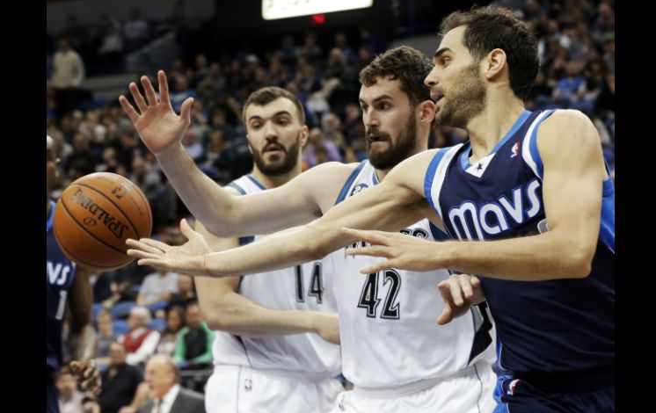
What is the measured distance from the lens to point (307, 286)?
5220 mm

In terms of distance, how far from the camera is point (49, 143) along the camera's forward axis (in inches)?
207

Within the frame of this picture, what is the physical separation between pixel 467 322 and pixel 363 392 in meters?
0.61

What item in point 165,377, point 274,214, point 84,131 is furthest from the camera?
point 84,131

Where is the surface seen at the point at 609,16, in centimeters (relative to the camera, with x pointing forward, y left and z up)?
(1440, -469, 317)

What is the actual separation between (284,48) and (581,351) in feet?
54.9

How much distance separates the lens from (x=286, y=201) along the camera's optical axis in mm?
4430

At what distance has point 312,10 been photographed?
13551mm

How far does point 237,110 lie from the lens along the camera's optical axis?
1719 centimetres

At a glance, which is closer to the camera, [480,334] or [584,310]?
[584,310]

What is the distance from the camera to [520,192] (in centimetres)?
316

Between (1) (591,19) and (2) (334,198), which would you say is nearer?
(2) (334,198)

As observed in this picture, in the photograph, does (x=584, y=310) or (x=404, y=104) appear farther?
(x=404, y=104)

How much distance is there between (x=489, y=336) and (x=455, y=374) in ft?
0.83

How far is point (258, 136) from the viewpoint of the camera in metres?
5.49

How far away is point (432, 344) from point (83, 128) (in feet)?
50.4

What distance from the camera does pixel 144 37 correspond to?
21.9m

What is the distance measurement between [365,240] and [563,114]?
855 millimetres

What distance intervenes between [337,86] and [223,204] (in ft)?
39.1

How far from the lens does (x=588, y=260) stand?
2804mm

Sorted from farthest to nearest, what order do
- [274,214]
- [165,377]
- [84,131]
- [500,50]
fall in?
[84,131] > [165,377] > [274,214] > [500,50]

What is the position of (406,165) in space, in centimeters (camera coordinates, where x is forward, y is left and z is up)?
(372, -34, 18)

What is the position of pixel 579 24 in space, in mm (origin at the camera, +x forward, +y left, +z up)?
(14381, -4174, 3034)
